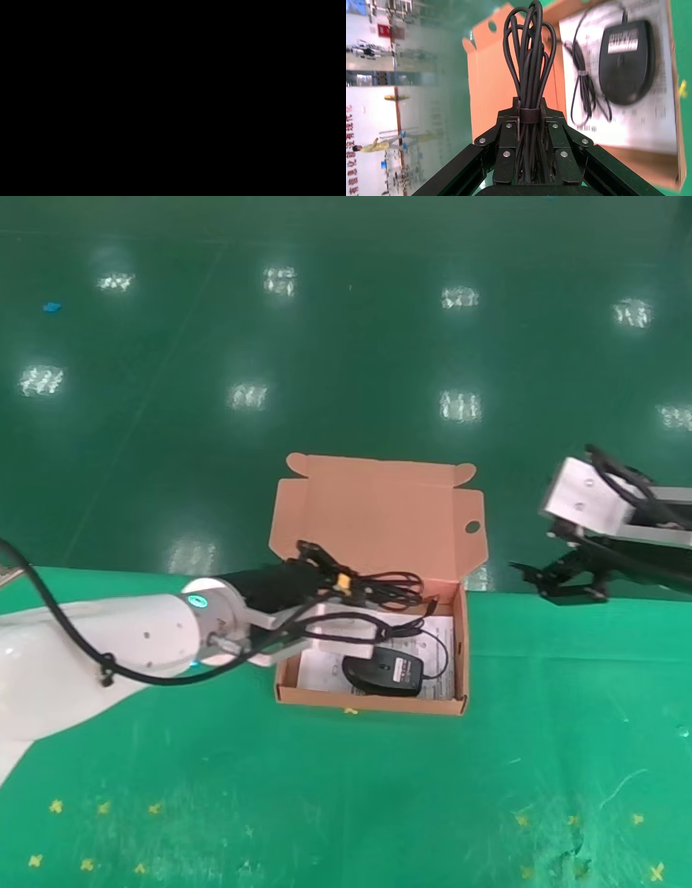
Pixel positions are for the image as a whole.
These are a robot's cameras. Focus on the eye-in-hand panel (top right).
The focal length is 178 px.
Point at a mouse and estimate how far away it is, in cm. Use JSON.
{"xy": [625, 61], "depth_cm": 22.1}
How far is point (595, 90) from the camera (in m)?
0.27
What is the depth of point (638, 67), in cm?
21.0
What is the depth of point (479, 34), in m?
0.41
